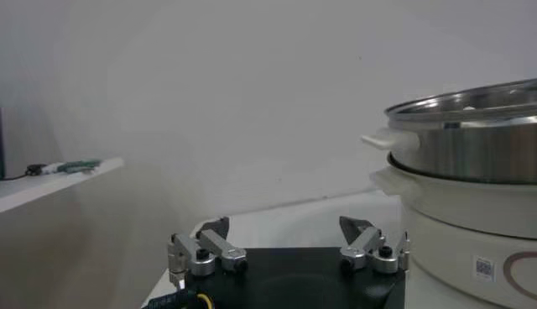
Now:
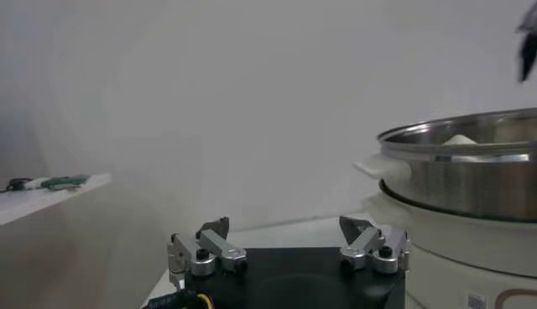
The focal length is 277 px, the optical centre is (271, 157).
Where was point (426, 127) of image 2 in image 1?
[435, 101]
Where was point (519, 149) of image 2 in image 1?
[530, 111]
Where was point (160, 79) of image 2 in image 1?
[166, 62]
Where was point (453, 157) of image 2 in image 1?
[462, 123]
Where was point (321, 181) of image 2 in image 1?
[329, 161]
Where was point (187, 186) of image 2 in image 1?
[197, 169]
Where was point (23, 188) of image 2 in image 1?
[41, 172]
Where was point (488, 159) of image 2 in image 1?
[499, 123]
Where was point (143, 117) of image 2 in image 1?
[151, 102]
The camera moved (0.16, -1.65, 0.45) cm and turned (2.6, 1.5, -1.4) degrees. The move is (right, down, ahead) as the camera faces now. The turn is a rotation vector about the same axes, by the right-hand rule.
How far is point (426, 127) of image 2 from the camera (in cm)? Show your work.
In image 1: (435, 101)
Lens distortion: small
Without the rotation = (435, 101) rotated by (-2.6, -1.5, 1.4) degrees = (425, 119)
Parallax in y = 119 − 127 = -8 px, too small to triangulate
Depth by eye ≈ 47.7 cm
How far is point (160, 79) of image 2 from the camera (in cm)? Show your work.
In image 1: (166, 62)
Lens distortion: small
Without the rotation = (166, 62) rotated by (-2.6, -1.5, 1.4) degrees = (161, 72)
Parallax in y = 72 − 79 = -7 px, too small to triangulate
Depth by eye ≈ 65.8 cm
